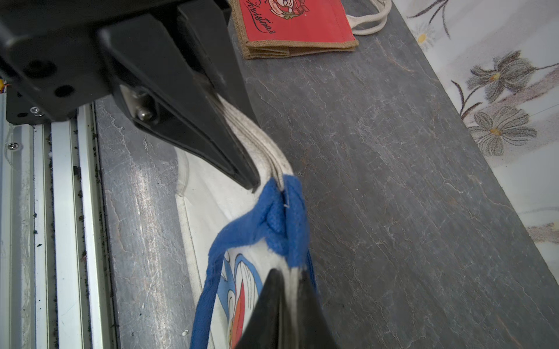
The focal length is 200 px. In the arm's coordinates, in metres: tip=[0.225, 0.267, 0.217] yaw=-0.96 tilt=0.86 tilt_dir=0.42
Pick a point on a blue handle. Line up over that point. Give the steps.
Blue handle: pixel (281, 217)
Spot straight below the gripper: (285, 281)
Offset right in the picture ≈ -0.005 m
Offset up in the picture ≈ 0.026 m
Picture right, in the arm's axes = (cos(yaw), sin(yaw)) = (cos(-0.96), sin(-0.96)) = (0.574, -0.819)
Picture up, in the arm's axes = (-sin(yaw), cos(yaw)) = (0.819, 0.574)
Move = offset right * picture right + offset up * picture up = -0.005 * (0.574, -0.819) + 0.026 * (0.819, 0.574) = (0.018, 0.019) m
New position = tip + move = (0.225, 0.267) + (0.018, 0.019) = (0.243, 0.286) m
Distance to move = sqrt(0.018^2 + 0.019^2) = 0.026 m
Already lined up (within 0.02 m)? 0.026 >= 0.02, so no
